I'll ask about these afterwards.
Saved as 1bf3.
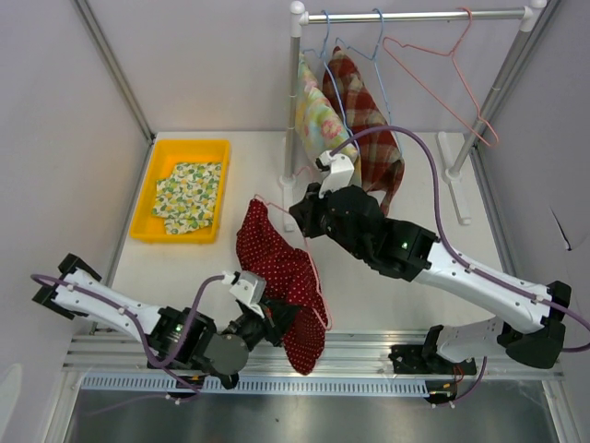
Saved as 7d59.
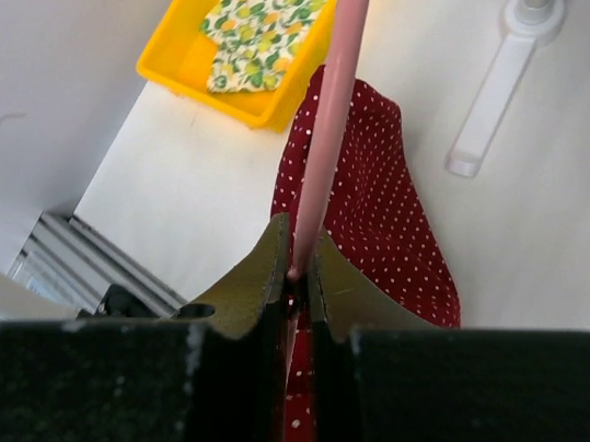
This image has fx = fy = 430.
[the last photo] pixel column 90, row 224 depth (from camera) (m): 0.635
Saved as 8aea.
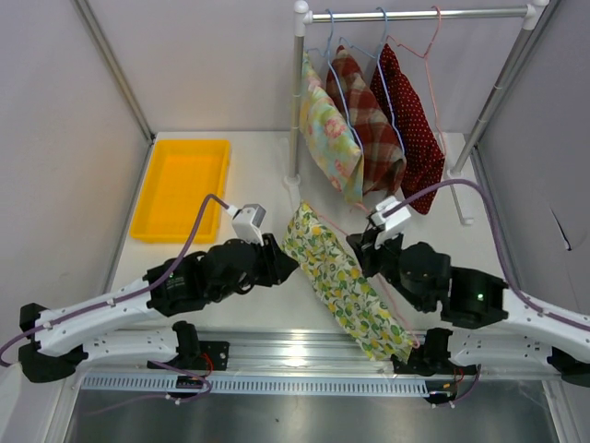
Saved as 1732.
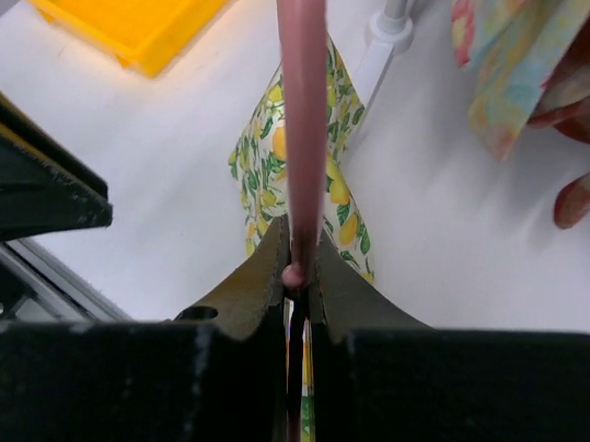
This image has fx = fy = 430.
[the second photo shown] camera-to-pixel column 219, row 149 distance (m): 0.580
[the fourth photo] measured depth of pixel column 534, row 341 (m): 0.040
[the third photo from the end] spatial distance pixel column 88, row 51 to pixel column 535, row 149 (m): 0.602
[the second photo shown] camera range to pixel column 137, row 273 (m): 0.577
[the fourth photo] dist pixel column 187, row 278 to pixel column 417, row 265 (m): 0.262
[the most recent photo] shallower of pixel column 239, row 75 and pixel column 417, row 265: pixel column 417, row 265
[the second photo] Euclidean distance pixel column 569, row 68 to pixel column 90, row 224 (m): 0.651
